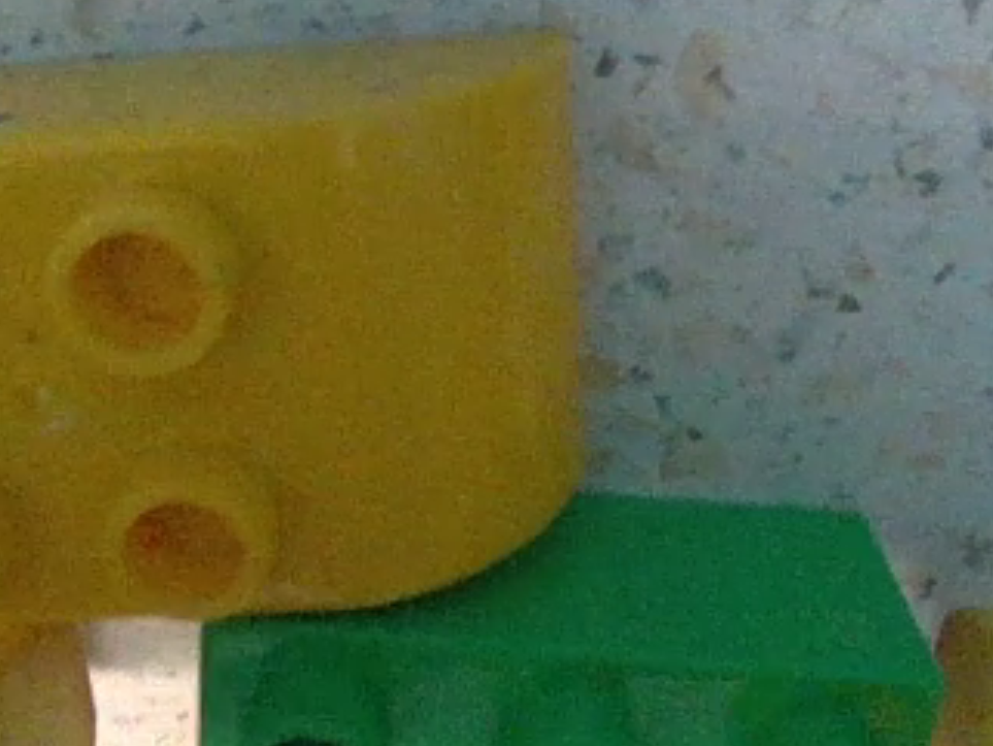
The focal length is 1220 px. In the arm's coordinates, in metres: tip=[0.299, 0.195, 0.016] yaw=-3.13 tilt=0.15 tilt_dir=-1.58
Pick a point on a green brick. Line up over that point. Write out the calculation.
Green brick: pixel (564, 741)
Going straight down, the gripper lands at: (508, 676)
Gap right in the picture ≈ 0.003 m
Gap up in the picture ≈ 0.009 m (measured parallel to the ground, though from here the point appears below the landing spot)
Picture right, in the arm's axes = (cos(yaw), sin(yaw)) = (cos(-3.13), sin(-3.13)) = (-1.000, -0.012)
Picture up, in the arm's axes = (-sin(yaw), cos(yaw)) = (0.012, -1.000)
Move = gap right × picture right + gap up × picture up = 0.003 × (-1.000, -0.012) + 0.009 × (0.012, -1.000) = (-0.003, -0.009) m
Goal = tip + move = (0.299, 0.195) + (-0.003, -0.009) = (0.296, 0.186) m
Length of the move = √((-0.003)² + (-0.009)²) = 0.009 m
Lined up to begin with (within 0.02 m)? 0.009 < 0.02, so yes
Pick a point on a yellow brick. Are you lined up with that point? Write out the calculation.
Yellow brick: pixel (119, 369)
Going straight down, the gripper lands at: (508, 676)
Gap right in the picture ≈ -0.021 m
Gap up in the picture ≈ 0.034 m
Picture right, in the arm's axes = (cos(yaw), sin(yaw)) = (cos(-3.13), sin(-3.13)) = (-1.000, -0.012)
Picture up, in the arm's axes = (-sin(yaw), cos(yaw)) = (0.012, -1.000)
Move = gap right × picture right + gap up × picture up = -0.021 × (-1.000, -0.012) + 0.034 × (0.012, -1.000) = (0.021, -0.034) m
Goal = tip + move = (0.299, 0.195) + (0.021, -0.034) = (0.320, 0.161) m
Length of the move = √(0.021² + (-0.034)²) = 0.040 m
Lined up (within 0.02 m)? 0.040 ≥ 0.02, so no
